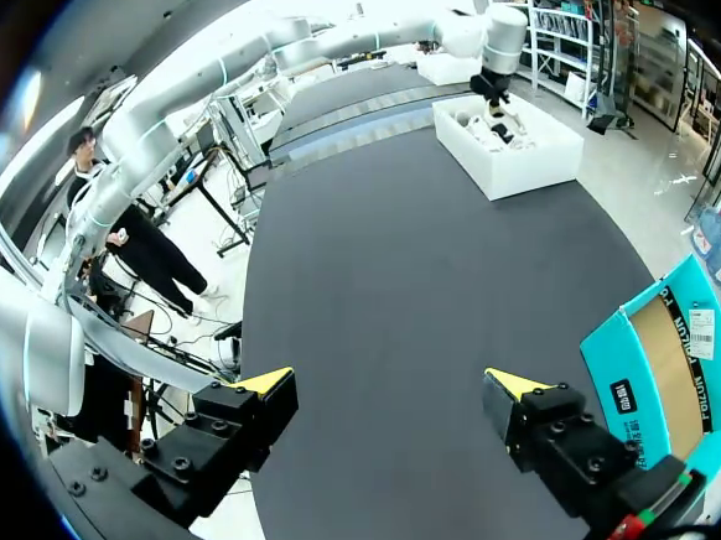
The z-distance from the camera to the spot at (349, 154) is 89.6 cm.
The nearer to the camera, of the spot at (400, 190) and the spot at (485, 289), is the spot at (485, 289).
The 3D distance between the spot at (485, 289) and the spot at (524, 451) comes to 43.7 cm.
